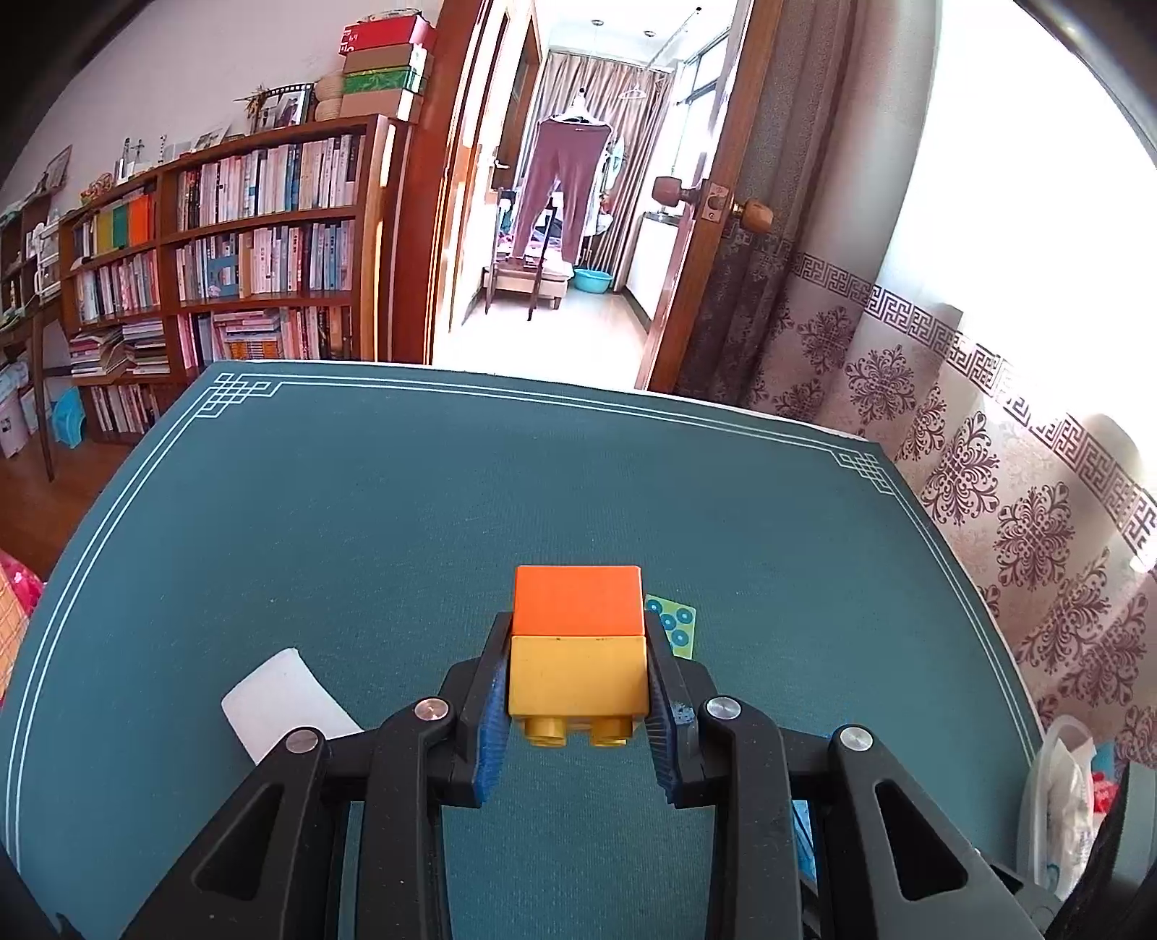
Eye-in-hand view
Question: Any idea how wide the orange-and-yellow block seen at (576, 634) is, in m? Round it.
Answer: 0.03 m

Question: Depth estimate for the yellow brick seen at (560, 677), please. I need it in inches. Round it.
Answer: 4 in

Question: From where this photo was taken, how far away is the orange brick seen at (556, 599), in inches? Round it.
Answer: 4 in

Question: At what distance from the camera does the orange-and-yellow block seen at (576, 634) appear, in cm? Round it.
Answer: 10 cm

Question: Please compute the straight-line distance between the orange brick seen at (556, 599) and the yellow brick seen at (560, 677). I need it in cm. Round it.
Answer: 2 cm

